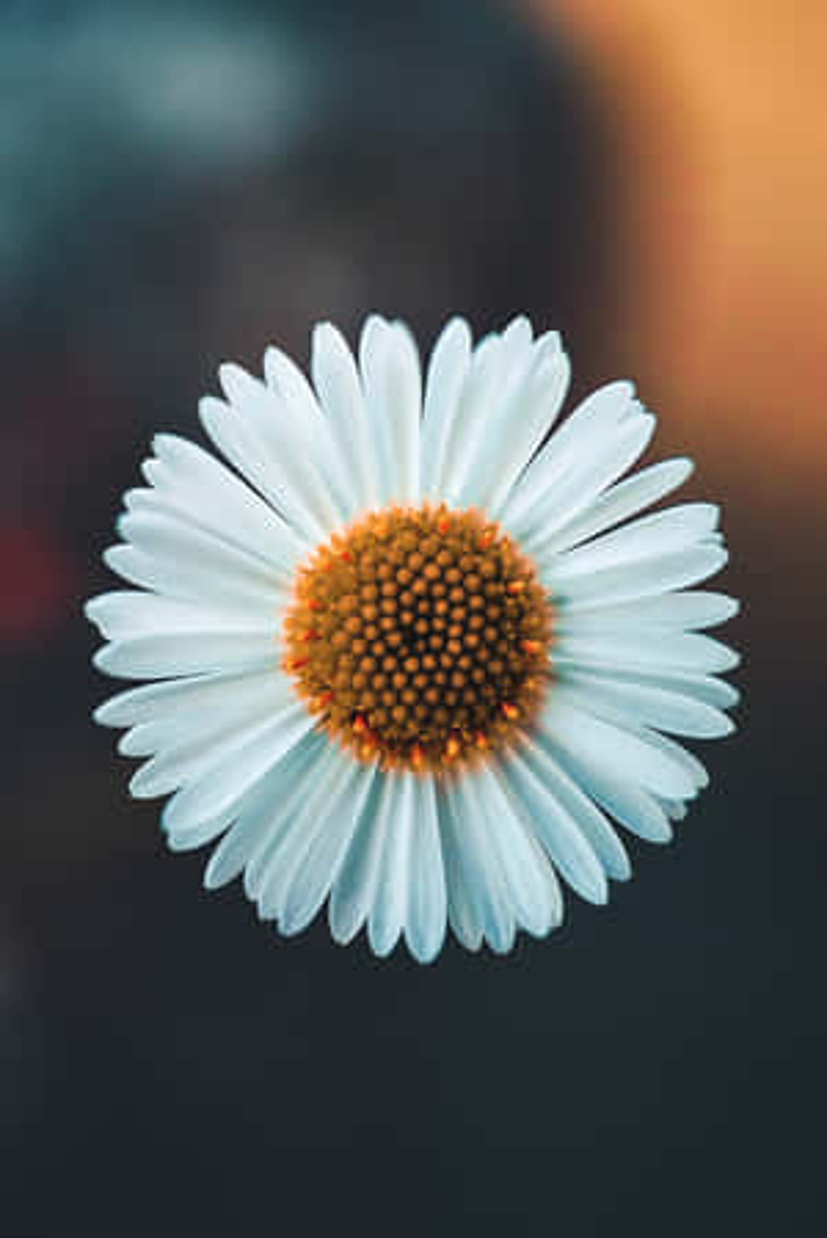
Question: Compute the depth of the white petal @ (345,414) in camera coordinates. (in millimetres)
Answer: Around 57 mm.

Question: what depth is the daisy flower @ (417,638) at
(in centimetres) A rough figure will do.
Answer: Around 6 cm.

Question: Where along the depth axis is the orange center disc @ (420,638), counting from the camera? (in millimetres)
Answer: Around 58 mm.

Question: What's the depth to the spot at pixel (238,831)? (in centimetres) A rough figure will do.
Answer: Around 6 cm.

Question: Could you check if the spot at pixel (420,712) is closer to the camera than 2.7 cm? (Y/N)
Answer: N.

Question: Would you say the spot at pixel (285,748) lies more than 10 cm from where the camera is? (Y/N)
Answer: N.

